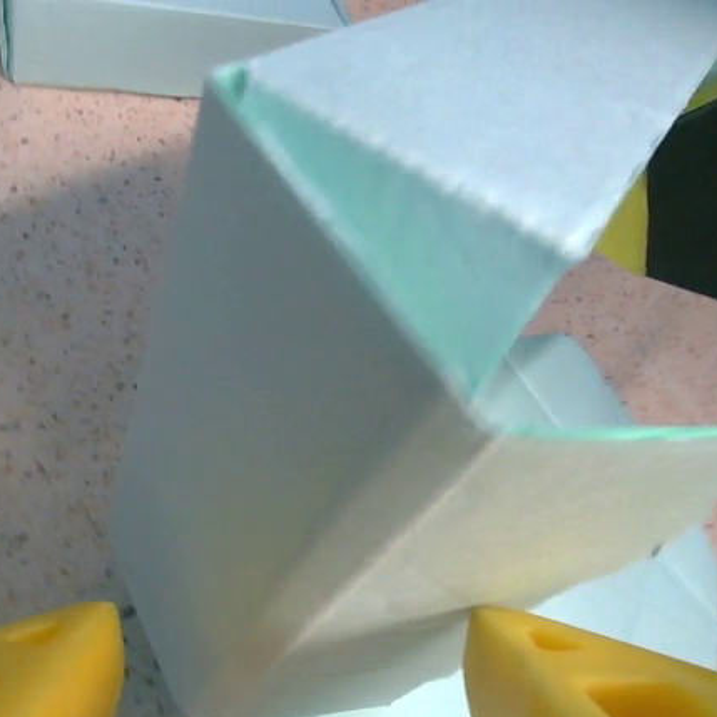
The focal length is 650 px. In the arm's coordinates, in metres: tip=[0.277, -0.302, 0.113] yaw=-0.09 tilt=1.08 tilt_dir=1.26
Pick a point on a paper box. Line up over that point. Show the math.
Paper box: at (401, 174)
Spot straight below the gripper: (292, 639)
Offset right in the image ≈ -0.012 m (measured in the arm's xy plane; from this camera angle, the point appears right of the landing spot)
Offset up in the image ≈ 0.027 m
Image right, in the arm's axes = (cos(yaw), sin(yaw)) = (cos(-0.09), sin(-0.09)) = (0.996, -0.090)
Image up, in the arm's axes = (-sin(yaw), cos(yaw)) = (0.090, 0.996)
Move = offset right · image right + offset up · image up = -0.012 · (0.996, -0.090) + 0.027 · (0.090, 0.996) = (-0.010, 0.028) m
Target = tip + move = (0.277, -0.302) + (-0.010, 0.028) = (0.267, -0.274) m
Distance to move = √((-0.010)² + 0.028²) = 0.030 m
Lined up before the move (within 0.02 m)? 0.030 ≥ 0.02, so no
